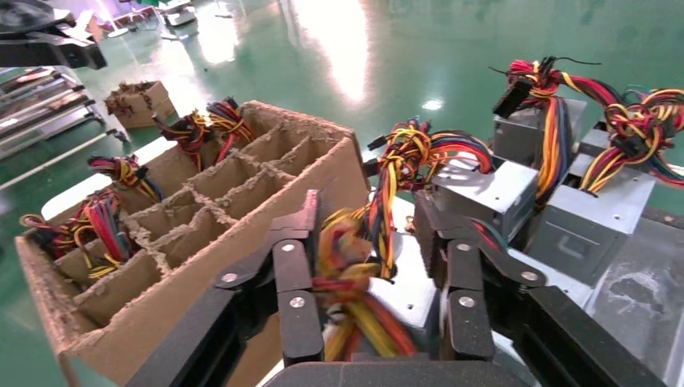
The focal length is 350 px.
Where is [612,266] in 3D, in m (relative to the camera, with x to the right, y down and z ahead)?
(0.307, 0.080, 0.399)

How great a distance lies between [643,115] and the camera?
0.292 metres

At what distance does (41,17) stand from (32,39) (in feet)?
0.152

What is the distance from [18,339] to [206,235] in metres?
2.055

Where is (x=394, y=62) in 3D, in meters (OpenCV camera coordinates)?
(0.460, -1.253, 3.266)

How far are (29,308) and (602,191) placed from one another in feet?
8.477

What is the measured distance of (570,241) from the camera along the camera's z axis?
1.017 ft

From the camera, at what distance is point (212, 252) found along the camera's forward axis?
37.8 cm

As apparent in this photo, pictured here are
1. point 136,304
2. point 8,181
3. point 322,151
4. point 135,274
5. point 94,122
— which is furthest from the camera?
point 94,122

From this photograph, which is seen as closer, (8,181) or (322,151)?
(322,151)

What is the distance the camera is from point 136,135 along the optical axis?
3.082m

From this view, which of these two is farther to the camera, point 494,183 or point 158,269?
point 158,269

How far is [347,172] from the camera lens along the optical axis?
0.487m

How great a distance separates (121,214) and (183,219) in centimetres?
8.0

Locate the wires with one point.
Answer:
[347, 269]

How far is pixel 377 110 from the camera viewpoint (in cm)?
270.5

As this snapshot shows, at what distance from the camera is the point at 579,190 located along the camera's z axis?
12.09 inches

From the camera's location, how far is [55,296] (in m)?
0.380
